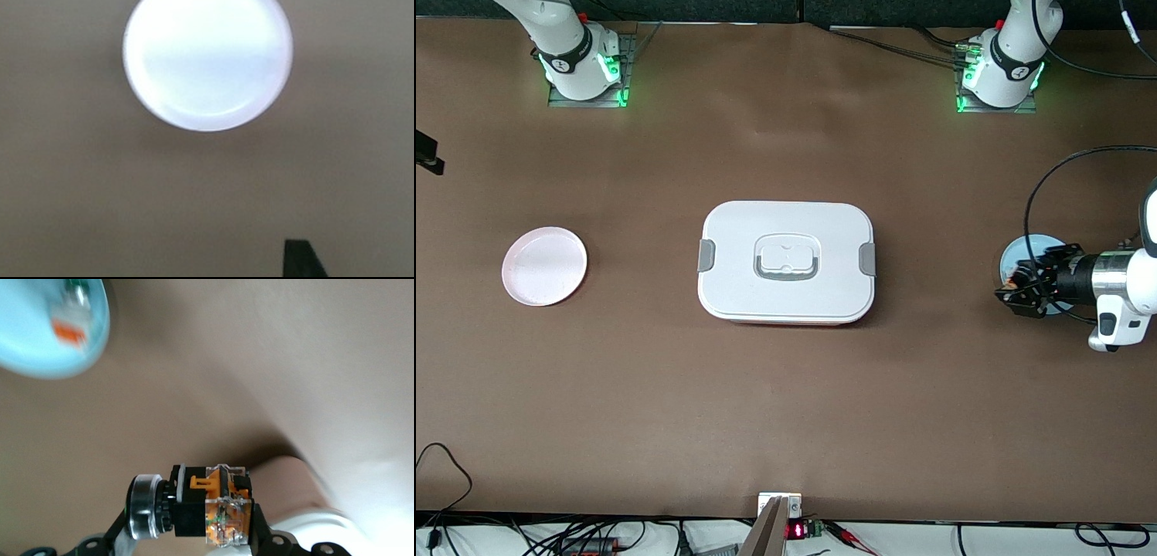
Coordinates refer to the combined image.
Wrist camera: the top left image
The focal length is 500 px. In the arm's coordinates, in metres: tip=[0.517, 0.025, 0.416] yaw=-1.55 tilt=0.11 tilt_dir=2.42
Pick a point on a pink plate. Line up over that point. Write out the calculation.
Pink plate: at (206, 51)
Going straight down, the gripper lands at: (188, 51)
Offset right in the image ≈ 0.021 m
Offset up in the image ≈ 0.000 m
Image right, in the arm's axes = (cos(yaw), sin(yaw)) = (cos(-1.55), sin(-1.55)) = (0.021, -1.000)
Image up, in the arm's axes = (-sin(yaw), cos(yaw)) = (1.000, 0.021)
Move = offset right × image right + offset up × image up = 0.021 × (0.021, -1.000) + 0.000 × (1.000, 0.021) = (0.000, -0.021) m
New position = tip + move = (0.517, 0.025) + (0.000, -0.021) = (0.517, 0.004) m
Distance to move = √(0.000² + (-0.021)²) = 0.021 m
Lined up already (within 0.02 m)? 0.021 ≥ 0.02, so no
